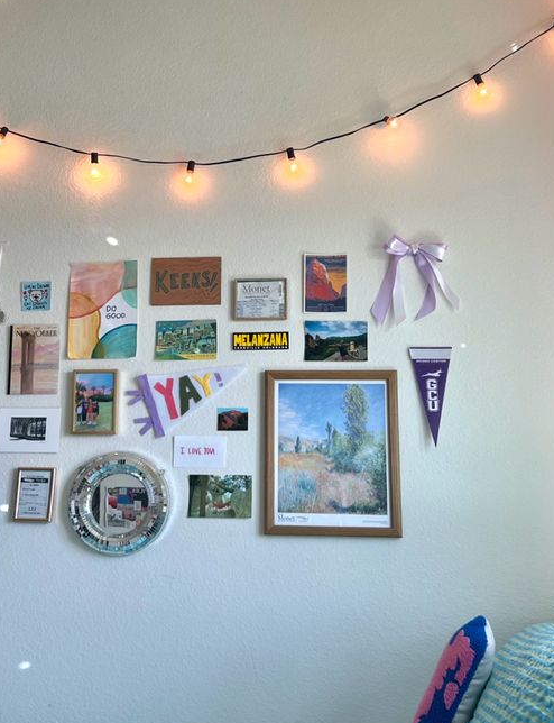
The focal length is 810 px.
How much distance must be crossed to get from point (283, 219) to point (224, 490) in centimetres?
76

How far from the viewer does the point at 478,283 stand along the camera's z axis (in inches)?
87.1

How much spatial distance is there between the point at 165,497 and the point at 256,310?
56 cm

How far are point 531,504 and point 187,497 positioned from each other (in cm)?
89

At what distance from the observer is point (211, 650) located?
6.81ft

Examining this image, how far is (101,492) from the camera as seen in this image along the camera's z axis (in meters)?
2.16

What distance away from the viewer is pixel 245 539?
2120mm

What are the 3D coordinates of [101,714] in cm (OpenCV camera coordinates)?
(-46, 92, 206)

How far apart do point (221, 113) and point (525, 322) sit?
1.03 m

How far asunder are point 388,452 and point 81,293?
96 cm

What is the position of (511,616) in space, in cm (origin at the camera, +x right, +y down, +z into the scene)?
(59, 64, 204)

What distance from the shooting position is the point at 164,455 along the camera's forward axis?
7.13 ft

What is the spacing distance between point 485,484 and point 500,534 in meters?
0.13

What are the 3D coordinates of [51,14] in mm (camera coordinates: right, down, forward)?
(-677, -1036, 2447)

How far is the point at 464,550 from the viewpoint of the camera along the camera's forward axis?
208 centimetres

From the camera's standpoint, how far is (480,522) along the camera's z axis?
6.86ft

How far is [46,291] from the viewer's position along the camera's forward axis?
89.9 inches

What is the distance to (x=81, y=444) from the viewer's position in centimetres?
220
